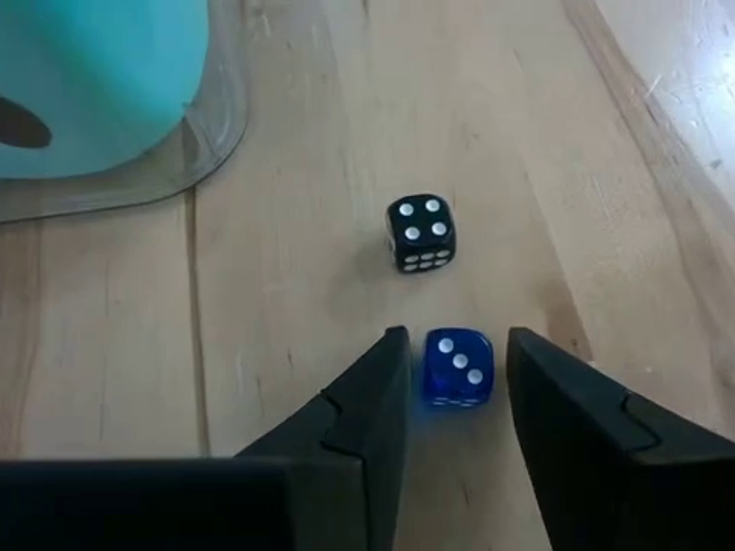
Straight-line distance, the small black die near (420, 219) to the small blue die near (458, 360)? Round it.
~3 centimeters.

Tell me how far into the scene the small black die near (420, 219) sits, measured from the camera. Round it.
~11 centimeters.

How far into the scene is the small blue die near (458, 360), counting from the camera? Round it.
~10 centimeters.

